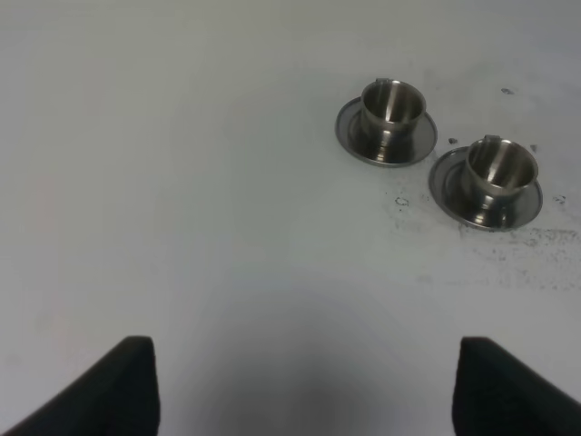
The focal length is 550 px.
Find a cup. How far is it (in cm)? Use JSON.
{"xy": [501, 168], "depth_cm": 46.7}
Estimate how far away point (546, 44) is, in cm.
63.2
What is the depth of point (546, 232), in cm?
45.9
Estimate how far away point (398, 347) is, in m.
0.385
